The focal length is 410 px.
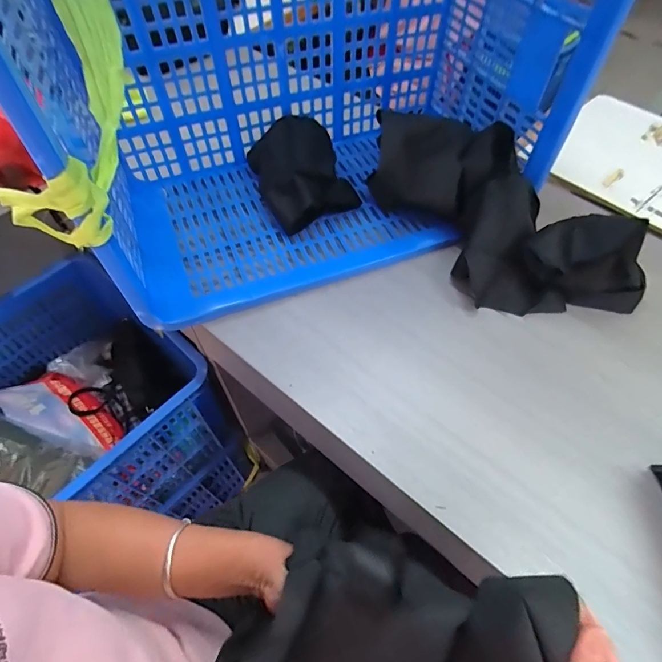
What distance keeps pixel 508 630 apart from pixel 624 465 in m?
0.301

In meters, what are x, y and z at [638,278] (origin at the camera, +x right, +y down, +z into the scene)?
(0.395, -0.068, 0.529)

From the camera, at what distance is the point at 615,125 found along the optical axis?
30.94 inches

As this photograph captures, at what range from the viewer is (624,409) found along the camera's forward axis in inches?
19.89

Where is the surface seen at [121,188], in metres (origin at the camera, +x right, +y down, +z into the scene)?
(-0.305, -0.207, 0.600)

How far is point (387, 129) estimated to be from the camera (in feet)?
1.778

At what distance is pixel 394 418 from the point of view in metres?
0.501

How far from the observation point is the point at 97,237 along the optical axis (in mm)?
407

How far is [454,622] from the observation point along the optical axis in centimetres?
27.4

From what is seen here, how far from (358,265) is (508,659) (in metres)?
0.461

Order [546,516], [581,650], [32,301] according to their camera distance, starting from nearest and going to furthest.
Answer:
[581,650], [546,516], [32,301]

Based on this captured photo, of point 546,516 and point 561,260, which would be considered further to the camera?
point 561,260

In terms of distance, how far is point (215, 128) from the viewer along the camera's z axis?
671 millimetres

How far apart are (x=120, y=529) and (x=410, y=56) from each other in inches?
31.32

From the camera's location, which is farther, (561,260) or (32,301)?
(32,301)

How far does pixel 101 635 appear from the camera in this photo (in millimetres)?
272

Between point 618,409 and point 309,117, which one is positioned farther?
point 309,117

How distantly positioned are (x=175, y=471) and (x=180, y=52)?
697 mm

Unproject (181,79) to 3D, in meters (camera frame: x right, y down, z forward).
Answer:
(-0.215, -0.363, 0.594)

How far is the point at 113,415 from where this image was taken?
85.9cm

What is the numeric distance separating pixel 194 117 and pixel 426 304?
464 mm

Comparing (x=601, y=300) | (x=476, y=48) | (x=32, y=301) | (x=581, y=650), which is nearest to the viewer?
(x=581, y=650)

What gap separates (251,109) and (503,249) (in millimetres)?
453
